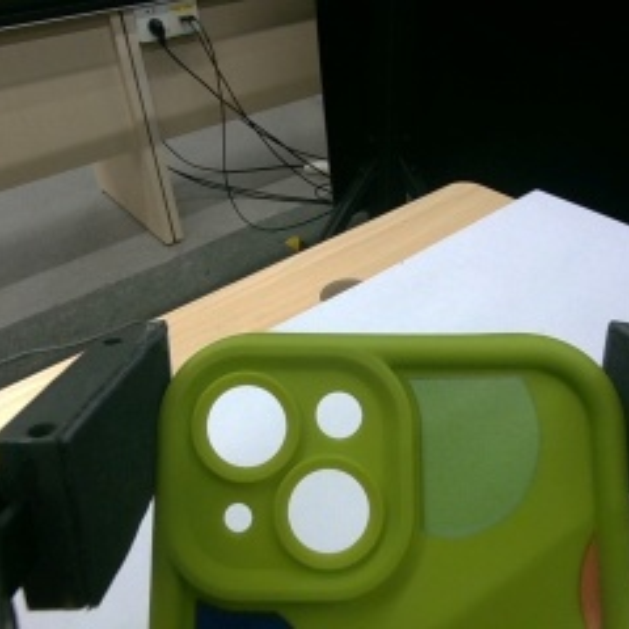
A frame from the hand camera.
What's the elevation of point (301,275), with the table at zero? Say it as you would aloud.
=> zero centimetres
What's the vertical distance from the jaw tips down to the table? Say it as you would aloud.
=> twenty centimetres
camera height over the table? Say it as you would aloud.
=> twenty-seven centimetres
